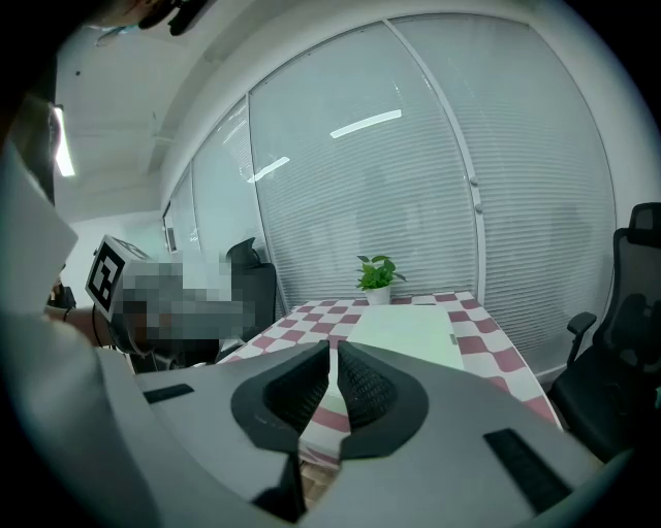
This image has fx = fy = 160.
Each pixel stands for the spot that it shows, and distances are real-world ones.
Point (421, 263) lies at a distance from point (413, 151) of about 48.8 cm.
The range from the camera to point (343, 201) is 71.1 cm.
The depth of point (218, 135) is 102.3 cm.
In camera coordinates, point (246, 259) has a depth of 88.3 cm.
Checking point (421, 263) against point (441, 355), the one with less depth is point (441, 355).
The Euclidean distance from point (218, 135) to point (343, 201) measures 147.0 cm.
